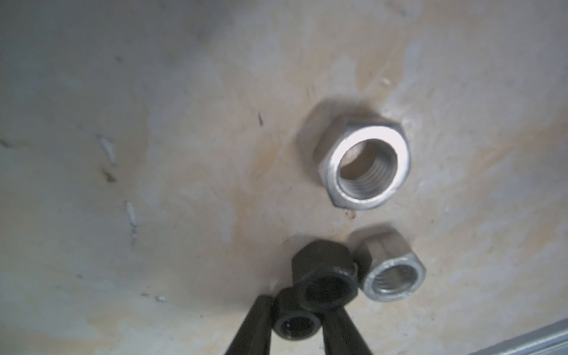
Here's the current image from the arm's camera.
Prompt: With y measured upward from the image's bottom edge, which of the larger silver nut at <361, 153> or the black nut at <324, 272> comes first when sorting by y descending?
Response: the larger silver nut

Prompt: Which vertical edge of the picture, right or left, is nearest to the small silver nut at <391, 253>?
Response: right

